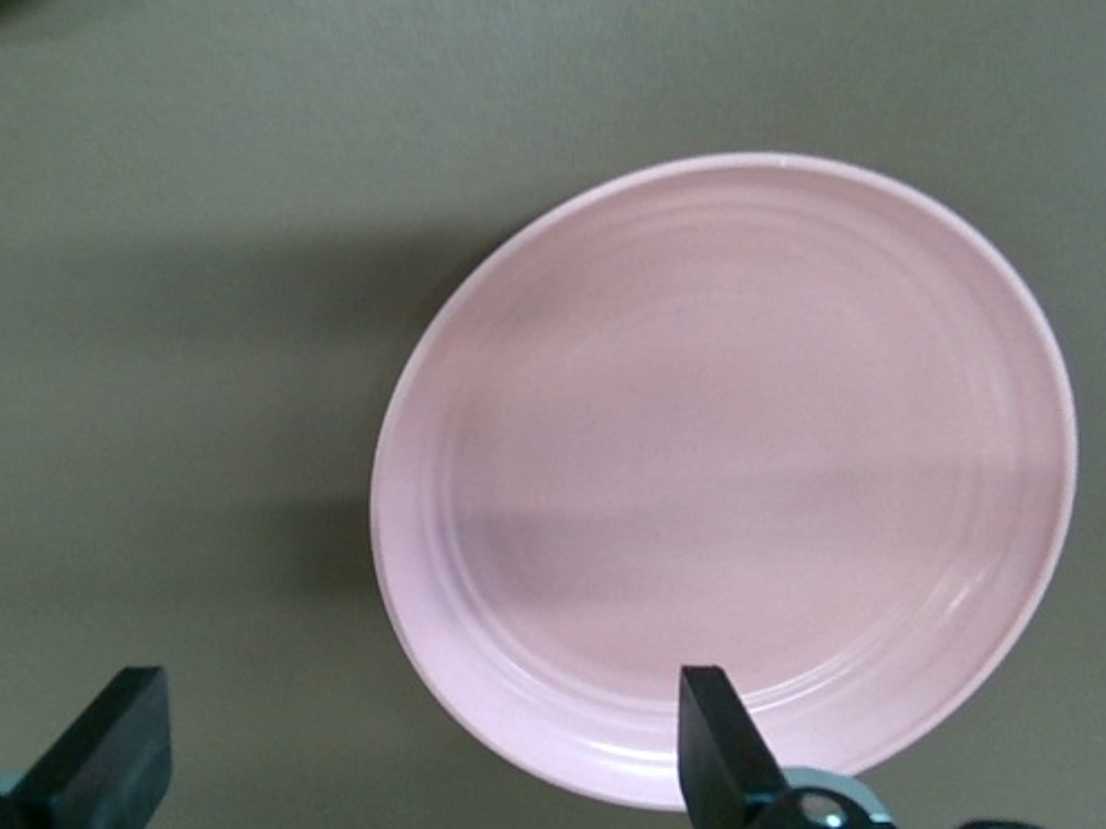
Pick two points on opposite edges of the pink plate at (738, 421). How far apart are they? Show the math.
Real size ≈ 19.8 cm
Edges: (375, 545), (1072, 406)
Size in the image = √((1072 − 375)² + (545 − 406)²) = 711 px
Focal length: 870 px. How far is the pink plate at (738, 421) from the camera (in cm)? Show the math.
Depth = focal length × real size / size in the image = 870 × 19.8 / 711 = 24.2 cm
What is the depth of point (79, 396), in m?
0.251
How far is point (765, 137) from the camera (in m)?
0.240
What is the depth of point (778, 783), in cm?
11.5
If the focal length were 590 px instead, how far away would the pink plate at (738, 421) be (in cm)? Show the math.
Depth = focal length × real size / size in the image = 590 × 19.8 / 711 = 16.4 cm
